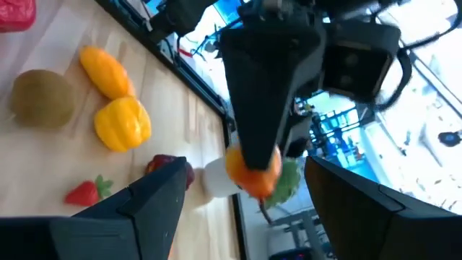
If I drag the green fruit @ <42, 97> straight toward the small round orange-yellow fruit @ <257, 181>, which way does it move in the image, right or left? right
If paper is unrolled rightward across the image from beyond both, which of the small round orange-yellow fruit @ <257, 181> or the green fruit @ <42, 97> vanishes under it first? the green fruit
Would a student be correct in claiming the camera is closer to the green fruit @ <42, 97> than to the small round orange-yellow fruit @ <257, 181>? no
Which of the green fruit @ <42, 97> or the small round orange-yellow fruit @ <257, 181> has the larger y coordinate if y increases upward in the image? the green fruit
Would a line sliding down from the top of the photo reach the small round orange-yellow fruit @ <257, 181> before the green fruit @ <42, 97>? no
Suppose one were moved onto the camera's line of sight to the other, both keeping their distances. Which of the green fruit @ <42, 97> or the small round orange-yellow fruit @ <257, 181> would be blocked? the green fruit
